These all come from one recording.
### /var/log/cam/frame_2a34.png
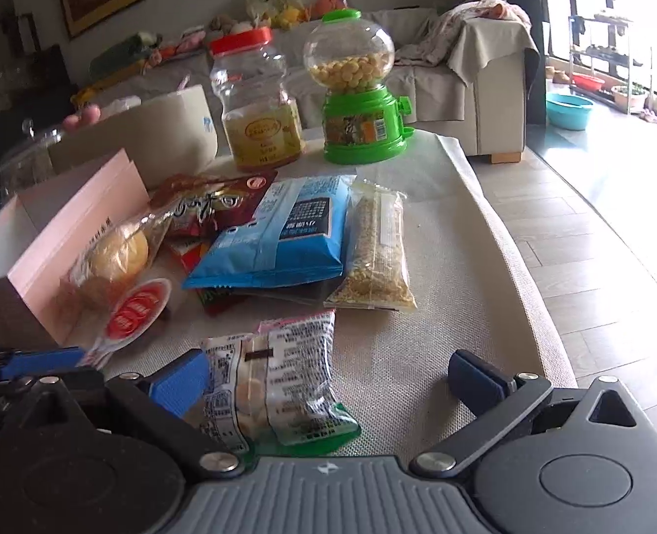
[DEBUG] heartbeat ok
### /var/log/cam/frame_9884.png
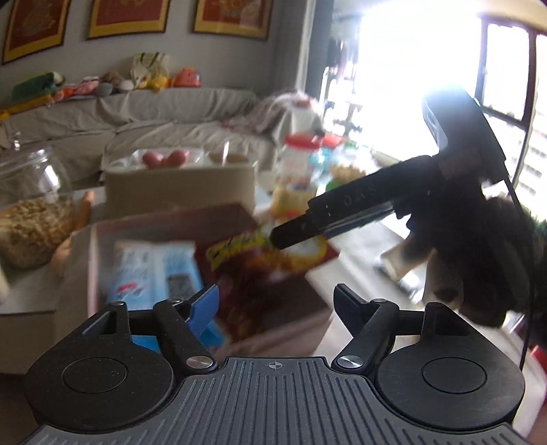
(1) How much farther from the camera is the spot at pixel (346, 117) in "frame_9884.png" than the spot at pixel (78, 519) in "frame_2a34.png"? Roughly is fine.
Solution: 133 inches
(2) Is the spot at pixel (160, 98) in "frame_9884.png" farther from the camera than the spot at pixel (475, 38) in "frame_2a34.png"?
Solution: yes
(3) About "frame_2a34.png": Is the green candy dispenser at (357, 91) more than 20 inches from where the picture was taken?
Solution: no
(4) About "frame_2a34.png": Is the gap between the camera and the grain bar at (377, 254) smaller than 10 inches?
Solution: yes
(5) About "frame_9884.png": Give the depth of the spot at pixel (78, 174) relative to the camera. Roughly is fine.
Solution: approximately 42 inches
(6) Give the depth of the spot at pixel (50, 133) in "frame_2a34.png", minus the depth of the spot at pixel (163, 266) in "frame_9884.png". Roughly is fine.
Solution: 14 inches
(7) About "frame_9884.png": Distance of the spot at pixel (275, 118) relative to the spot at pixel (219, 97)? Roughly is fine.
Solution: approximately 24 inches
